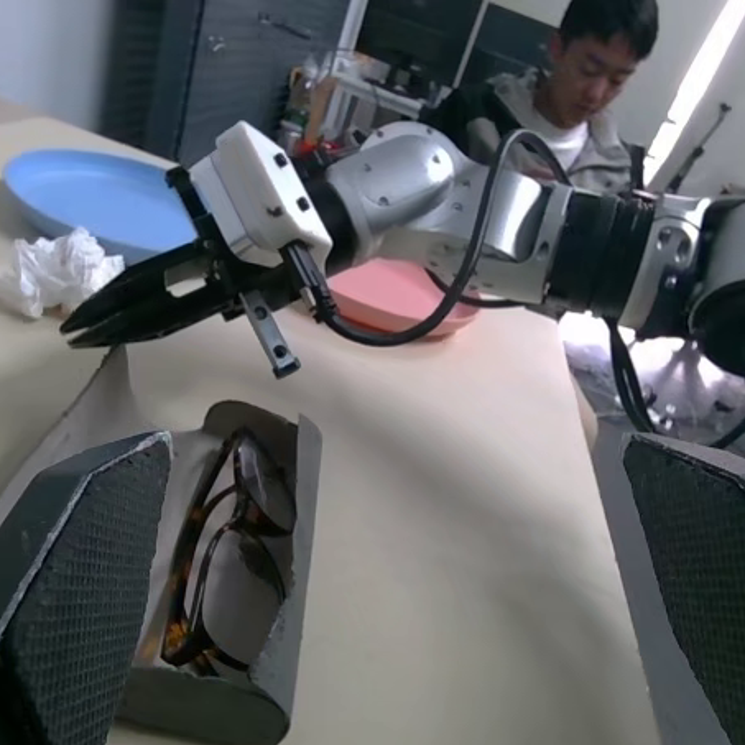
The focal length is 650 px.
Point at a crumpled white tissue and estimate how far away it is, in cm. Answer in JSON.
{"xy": [48, 268], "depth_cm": 38.4}
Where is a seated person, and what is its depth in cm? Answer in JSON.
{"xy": [584, 76], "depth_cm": 108.8}
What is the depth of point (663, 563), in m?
0.090
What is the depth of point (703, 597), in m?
0.080
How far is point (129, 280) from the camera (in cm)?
29.1
